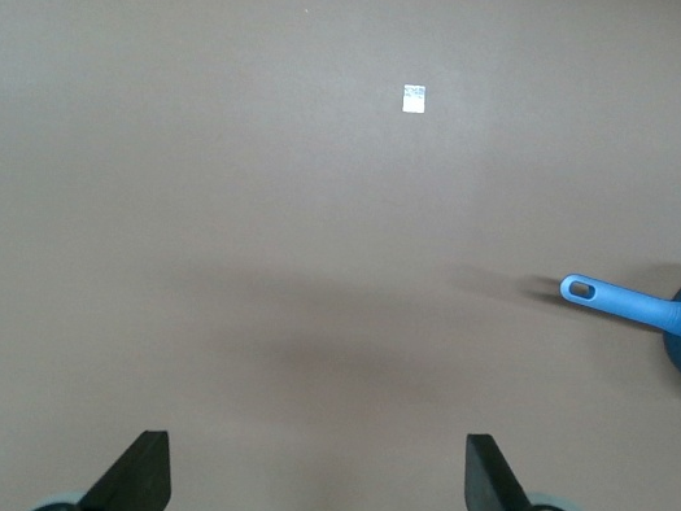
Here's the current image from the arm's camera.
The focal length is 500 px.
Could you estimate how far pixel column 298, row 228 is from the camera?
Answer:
Close to 62.3cm.
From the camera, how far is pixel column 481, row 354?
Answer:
It's roughly 63.6cm from the lens.
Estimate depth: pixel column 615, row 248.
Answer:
Roughly 60.4cm.
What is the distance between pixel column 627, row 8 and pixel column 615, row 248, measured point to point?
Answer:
About 27.7cm.
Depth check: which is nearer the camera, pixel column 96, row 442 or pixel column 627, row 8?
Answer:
It's pixel column 627, row 8.
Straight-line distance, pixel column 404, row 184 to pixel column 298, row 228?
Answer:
It comes to 13.9cm.
